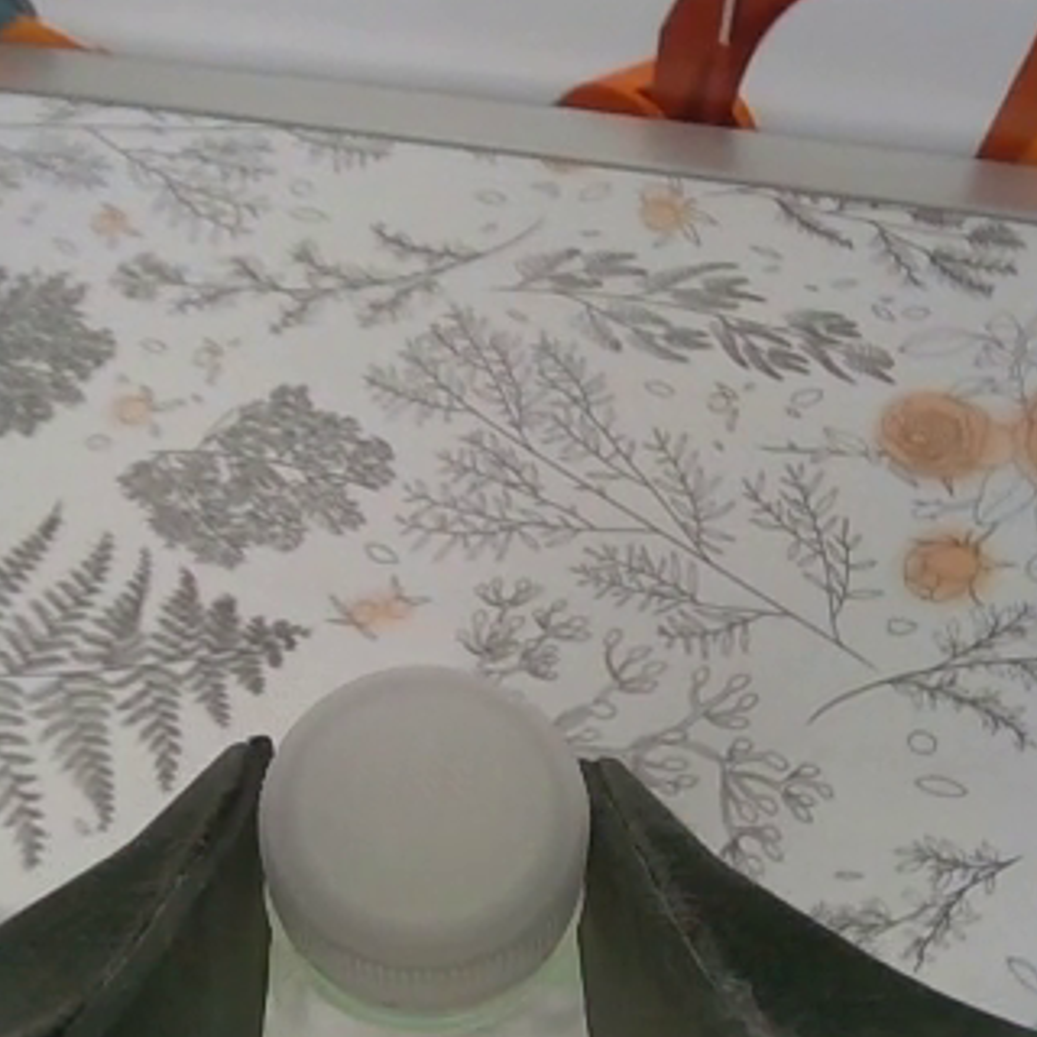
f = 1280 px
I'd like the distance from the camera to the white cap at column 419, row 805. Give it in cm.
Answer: Approximately 11.9cm.
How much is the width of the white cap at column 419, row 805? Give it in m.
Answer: Approximately 0.031m.
